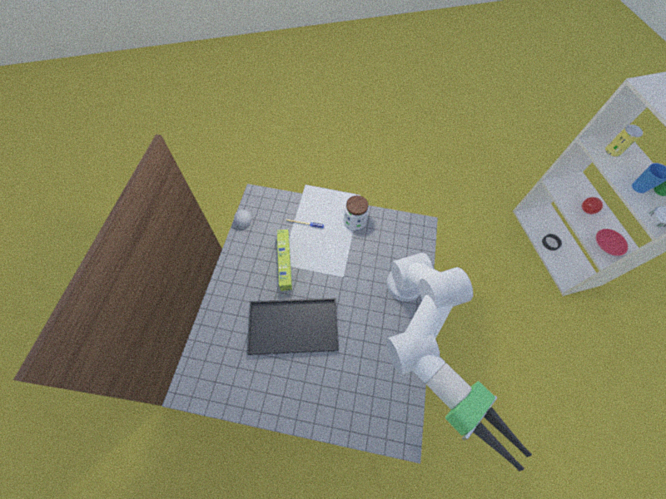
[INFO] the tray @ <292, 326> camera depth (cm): 106
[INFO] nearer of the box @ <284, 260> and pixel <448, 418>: pixel <448, 418>
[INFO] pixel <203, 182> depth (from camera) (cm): 211
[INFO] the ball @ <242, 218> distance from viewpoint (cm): 117
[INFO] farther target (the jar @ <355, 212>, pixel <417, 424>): jar @ <355, 212>
